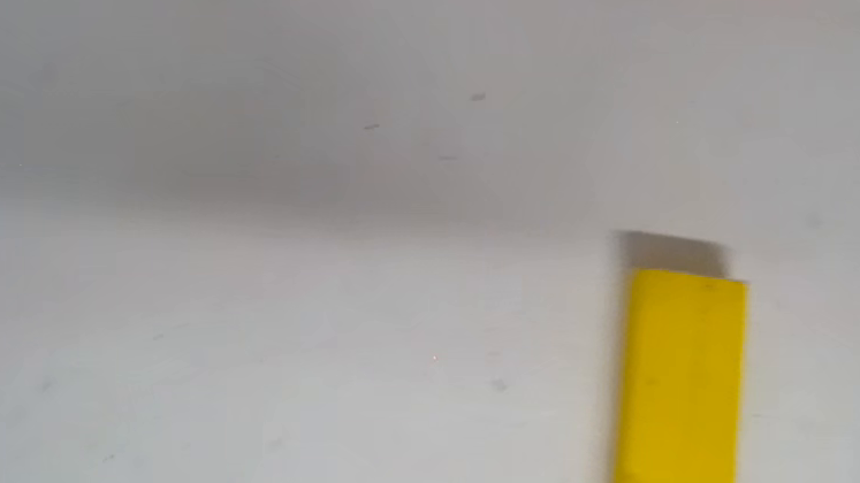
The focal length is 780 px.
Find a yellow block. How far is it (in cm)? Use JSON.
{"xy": [674, 429], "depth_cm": 20.1}
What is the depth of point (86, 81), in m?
0.223
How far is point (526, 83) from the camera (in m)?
0.227
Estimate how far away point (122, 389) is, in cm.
21.3
